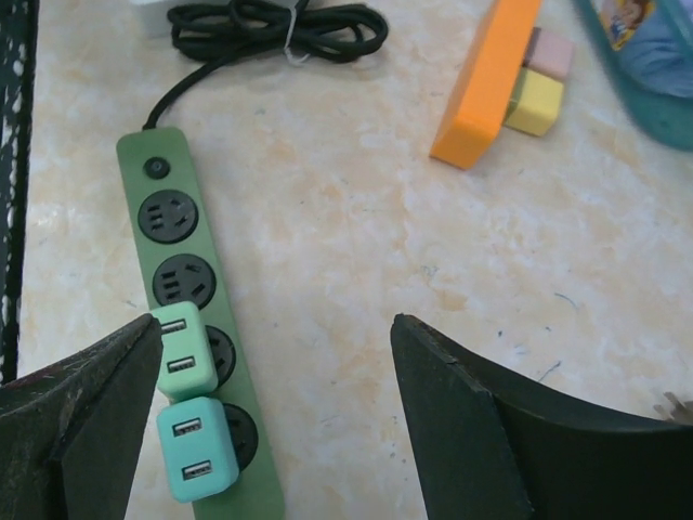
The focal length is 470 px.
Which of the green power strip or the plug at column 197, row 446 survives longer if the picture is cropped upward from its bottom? the green power strip
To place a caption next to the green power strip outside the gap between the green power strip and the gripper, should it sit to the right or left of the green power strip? left
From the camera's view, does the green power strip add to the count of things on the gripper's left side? yes
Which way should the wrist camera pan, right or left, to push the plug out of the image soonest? right
